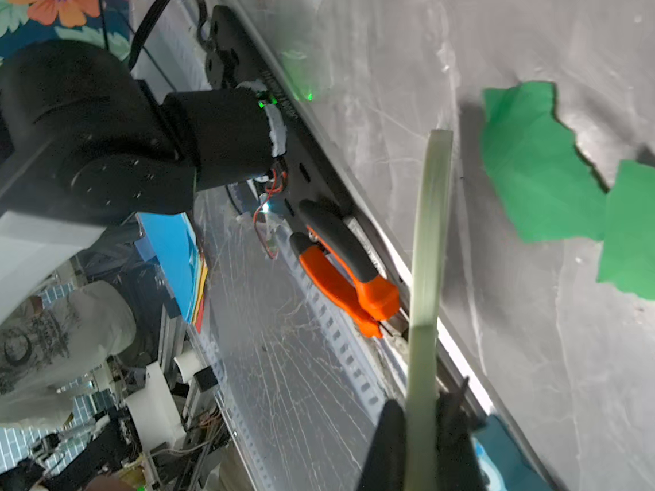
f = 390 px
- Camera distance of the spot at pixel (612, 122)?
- 116 millimetres.
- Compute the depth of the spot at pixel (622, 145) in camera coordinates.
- 116 millimetres.
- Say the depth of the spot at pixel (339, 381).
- 335 millimetres.
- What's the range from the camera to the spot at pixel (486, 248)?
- 179 millimetres.
